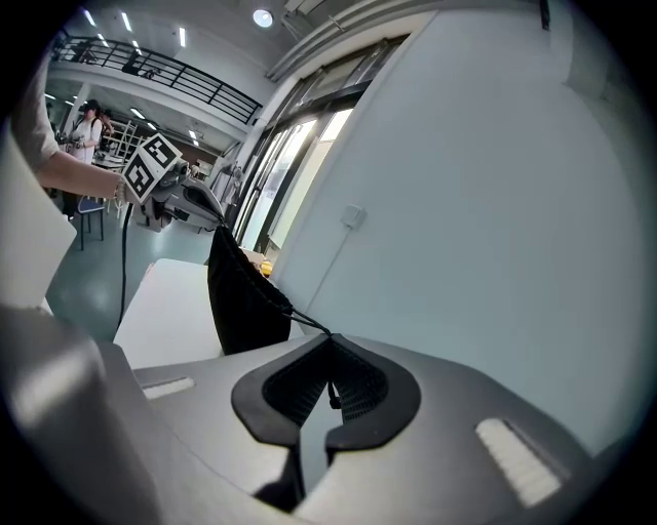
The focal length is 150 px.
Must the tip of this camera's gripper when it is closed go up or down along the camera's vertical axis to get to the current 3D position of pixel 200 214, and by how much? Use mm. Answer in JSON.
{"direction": "up", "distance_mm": 125}

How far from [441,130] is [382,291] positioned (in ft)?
2.248

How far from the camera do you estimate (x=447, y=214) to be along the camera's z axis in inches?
16.25

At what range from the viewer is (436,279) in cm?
40.9

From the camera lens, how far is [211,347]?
32.3cm

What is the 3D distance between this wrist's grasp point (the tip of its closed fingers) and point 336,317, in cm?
53.9

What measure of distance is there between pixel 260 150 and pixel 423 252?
13.702 feet

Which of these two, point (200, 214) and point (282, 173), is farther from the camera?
point (282, 173)

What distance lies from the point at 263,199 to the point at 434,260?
90.77 inches

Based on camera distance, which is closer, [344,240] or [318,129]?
[344,240]

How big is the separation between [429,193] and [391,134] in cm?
37.2

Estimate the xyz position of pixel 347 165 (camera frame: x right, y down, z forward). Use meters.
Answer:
(0.092, -0.467, 0.715)

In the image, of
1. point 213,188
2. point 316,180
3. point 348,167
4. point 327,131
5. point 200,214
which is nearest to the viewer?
point 200,214

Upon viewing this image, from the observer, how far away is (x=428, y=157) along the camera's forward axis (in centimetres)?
46.4

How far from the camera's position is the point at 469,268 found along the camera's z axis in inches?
13.90

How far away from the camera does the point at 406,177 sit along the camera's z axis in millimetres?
517

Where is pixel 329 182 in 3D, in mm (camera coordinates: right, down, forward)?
(-2, -404, 776)

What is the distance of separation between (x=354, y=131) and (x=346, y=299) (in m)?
0.890

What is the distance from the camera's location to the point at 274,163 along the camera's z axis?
2.152m

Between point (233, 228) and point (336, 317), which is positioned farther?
point (233, 228)

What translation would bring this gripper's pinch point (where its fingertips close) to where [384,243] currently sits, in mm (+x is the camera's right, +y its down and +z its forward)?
(206, -104, 433)

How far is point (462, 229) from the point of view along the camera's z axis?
0.378 metres

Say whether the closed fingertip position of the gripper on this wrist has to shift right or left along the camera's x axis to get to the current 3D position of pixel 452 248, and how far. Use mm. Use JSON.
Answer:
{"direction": "right", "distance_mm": 375}

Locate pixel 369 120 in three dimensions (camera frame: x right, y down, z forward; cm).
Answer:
(21.9, -75.7, 67.3)

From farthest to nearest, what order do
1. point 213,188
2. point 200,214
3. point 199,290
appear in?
1. point 213,188
2. point 199,290
3. point 200,214

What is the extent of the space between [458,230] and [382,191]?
31.8 centimetres

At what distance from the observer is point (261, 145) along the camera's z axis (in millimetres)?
3154
